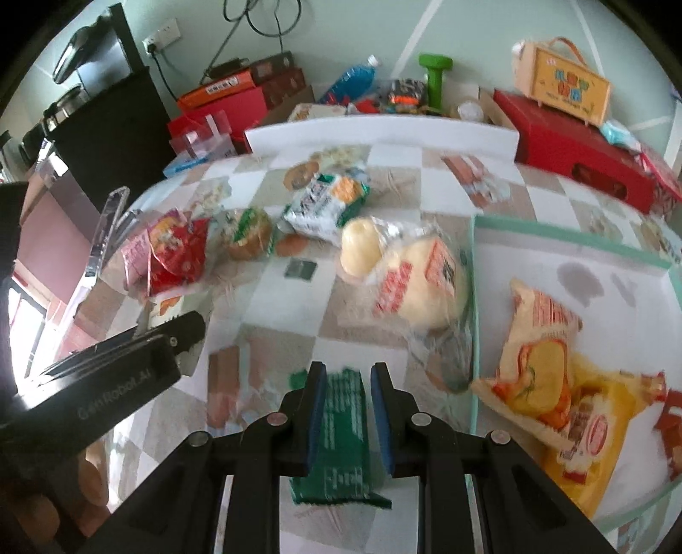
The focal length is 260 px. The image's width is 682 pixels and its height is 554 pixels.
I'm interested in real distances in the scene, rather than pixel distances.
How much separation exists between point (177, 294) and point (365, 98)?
496 mm

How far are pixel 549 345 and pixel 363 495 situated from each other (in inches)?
4.48

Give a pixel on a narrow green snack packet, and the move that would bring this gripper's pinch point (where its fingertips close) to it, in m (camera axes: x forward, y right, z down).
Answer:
(341, 426), offset (-0.011, -0.003, 0.025)

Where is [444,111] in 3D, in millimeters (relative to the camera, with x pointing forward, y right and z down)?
(432, 216, -410)

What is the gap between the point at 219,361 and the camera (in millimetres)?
173

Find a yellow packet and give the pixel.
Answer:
[596,439]

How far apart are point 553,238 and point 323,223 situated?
0.645ft

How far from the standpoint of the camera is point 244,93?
364 mm

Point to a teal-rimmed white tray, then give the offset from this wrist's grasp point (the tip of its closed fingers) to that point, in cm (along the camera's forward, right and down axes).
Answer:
(554, 238), offset (3.6, 17.6, -8.9)

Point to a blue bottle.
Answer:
(354,77)

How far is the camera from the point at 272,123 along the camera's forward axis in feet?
1.272

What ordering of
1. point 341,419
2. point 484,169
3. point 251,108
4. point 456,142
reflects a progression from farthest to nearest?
point 251,108, point 456,142, point 484,169, point 341,419

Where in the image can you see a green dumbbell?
[434, 79]

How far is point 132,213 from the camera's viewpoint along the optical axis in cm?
31.5

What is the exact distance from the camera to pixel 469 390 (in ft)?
0.457

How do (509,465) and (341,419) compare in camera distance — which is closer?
(509,465)

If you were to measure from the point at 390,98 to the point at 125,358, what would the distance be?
1.910 feet

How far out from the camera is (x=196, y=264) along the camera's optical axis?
20.4 centimetres

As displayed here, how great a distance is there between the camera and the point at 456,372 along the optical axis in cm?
14.7

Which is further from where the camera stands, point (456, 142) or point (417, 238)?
point (456, 142)

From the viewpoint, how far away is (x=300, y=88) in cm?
47.5

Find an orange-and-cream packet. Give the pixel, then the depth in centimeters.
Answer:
(537, 354), 9.8 centimeters

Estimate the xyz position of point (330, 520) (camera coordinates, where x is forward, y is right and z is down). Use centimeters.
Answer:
(11.1, -0.9, 12.5)
